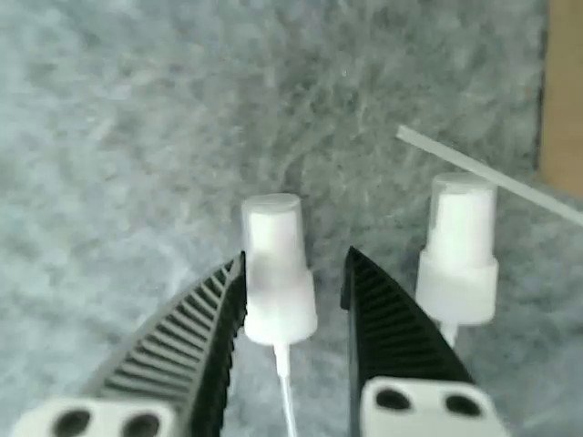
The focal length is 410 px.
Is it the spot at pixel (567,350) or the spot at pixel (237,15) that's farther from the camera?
The spot at pixel (567,350)
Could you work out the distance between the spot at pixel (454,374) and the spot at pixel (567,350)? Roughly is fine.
0.08 metres
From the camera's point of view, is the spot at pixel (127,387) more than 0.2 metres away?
No
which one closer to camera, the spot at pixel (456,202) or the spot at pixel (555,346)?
The spot at pixel (456,202)
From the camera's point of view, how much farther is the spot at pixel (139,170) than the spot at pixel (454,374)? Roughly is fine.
0.04 metres
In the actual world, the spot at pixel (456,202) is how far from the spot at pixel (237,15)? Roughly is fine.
0.08 metres
